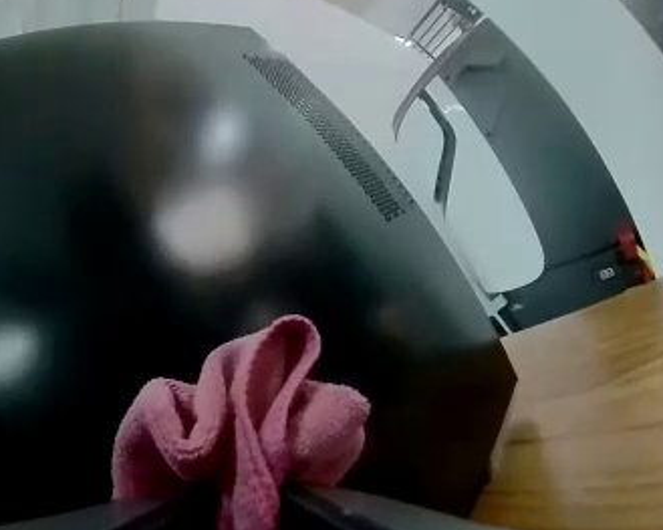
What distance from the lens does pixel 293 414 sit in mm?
101

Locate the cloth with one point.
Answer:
(238, 492)

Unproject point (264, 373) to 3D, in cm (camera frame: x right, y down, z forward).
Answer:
(-2.3, 4.0, 10.5)

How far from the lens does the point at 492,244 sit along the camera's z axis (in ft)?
3.892

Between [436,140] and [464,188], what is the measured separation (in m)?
0.204

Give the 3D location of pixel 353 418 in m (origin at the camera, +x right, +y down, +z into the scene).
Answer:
(0.010, 0.055, 0.104)

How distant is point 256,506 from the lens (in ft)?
0.255

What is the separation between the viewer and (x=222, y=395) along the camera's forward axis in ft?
0.312

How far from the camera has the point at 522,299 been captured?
112.6cm

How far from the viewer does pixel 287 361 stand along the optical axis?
0.112 metres

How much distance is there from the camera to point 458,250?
1.311 metres

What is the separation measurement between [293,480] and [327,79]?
216.1 cm

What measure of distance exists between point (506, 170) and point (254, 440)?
1219 mm

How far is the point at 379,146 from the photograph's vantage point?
66.84 inches
